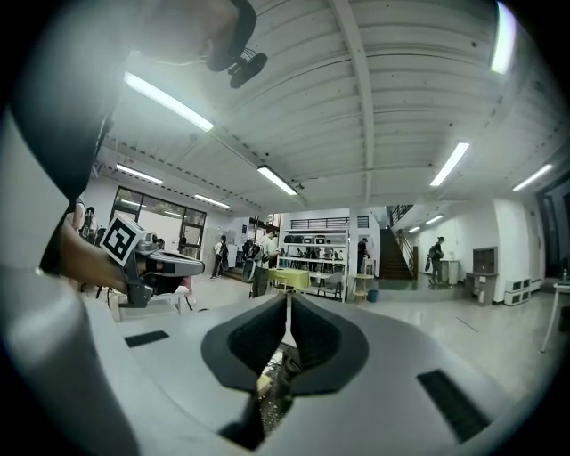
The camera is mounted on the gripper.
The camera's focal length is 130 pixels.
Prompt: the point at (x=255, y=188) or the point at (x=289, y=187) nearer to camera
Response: The point at (x=289, y=187).

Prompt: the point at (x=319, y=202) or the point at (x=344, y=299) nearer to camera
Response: The point at (x=344, y=299).

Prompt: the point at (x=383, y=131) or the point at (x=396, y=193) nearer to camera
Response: The point at (x=383, y=131).

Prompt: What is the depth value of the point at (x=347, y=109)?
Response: Estimated at 1.25 m.

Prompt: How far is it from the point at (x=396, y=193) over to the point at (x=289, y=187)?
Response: approx 2.95 m

